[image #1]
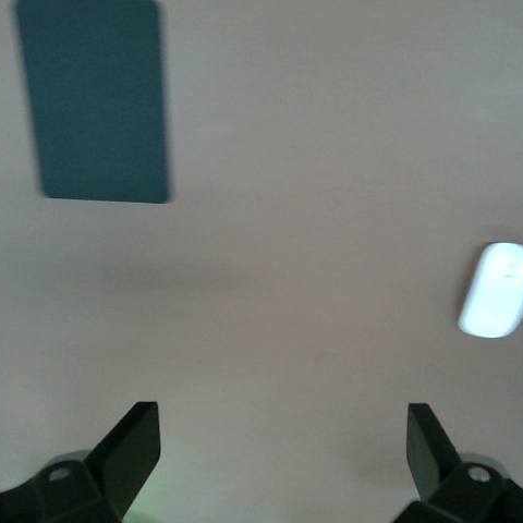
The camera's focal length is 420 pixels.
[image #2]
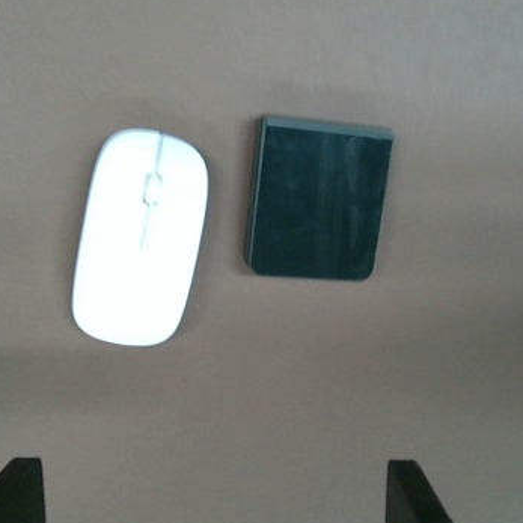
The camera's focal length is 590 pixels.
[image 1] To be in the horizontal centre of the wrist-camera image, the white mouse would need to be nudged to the left.
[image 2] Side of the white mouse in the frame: left.
